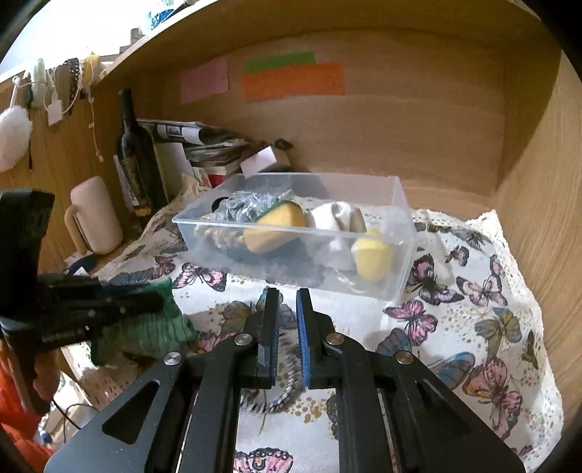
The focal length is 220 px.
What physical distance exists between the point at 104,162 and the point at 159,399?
20.24 inches

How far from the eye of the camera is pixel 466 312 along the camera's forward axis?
0.530 feet

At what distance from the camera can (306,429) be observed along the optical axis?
0.108m

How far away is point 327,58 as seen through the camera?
295mm

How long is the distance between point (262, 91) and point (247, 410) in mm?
485

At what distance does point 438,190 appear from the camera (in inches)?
13.66

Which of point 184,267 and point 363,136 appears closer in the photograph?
point 184,267

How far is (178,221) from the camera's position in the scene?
0.237 metres

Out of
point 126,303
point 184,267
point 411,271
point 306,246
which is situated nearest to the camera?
point 126,303

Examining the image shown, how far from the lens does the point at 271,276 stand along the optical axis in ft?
0.780

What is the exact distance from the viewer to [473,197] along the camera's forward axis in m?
0.316

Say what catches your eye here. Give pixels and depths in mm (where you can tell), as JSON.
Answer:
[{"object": "yellow sponge", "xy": [276, 226], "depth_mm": 197}, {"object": "white cloth", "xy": [331, 215], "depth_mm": 210}, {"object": "yellow ball", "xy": [371, 255], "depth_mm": 179}, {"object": "clear plastic box", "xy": [397, 233]}, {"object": "cream mug", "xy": [96, 215], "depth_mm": 318}, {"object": "black-and-white striped hair tie", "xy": [287, 386]}]

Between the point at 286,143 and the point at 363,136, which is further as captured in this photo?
the point at 286,143

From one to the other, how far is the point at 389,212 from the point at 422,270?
111 mm

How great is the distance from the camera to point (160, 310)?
16.5cm

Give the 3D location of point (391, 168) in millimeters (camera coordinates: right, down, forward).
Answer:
(196, -135, 368)

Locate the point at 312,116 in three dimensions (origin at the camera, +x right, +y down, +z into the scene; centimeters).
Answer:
(5.1, -23.4, 37.2)

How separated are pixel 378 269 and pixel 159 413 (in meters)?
0.186
